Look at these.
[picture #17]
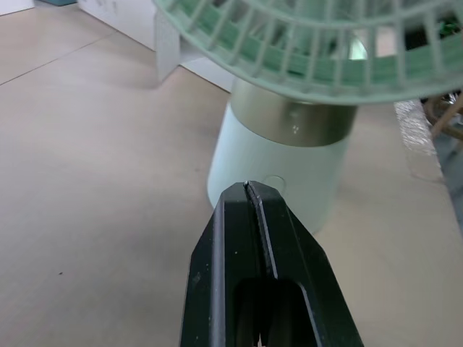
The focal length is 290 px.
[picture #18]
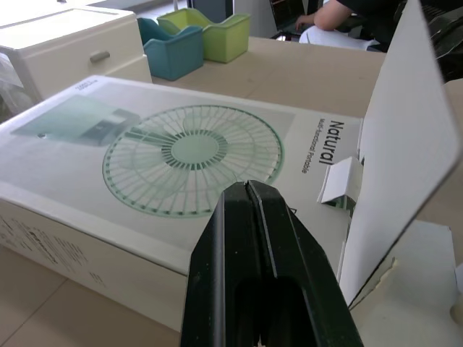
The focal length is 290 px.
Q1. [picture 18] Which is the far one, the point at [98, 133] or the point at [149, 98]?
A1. The point at [149, 98], it's more distant.

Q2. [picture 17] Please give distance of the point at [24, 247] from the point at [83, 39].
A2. Approximately 28.7 centimeters.

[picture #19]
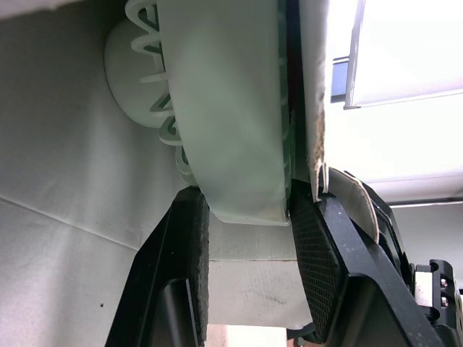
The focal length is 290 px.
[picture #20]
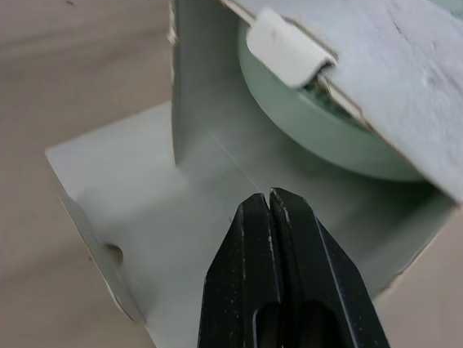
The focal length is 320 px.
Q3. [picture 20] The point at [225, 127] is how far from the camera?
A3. 18.5 centimeters.

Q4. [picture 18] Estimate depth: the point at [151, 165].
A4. Roughly 16.3 centimeters from the viewpoint.

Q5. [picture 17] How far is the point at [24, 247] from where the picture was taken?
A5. It's 13.5 centimeters away.

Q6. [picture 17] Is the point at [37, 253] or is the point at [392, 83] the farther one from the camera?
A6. Looks like the point at [37, 253].

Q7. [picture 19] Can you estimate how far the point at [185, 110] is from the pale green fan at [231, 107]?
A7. About 1.1 centimeters.

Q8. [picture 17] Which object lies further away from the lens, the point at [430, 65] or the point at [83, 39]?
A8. The more distant is the point at [83, 39].

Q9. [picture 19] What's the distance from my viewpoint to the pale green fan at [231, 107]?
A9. The depth is 6.6 centimeters.

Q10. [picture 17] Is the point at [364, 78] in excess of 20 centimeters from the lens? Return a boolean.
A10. False

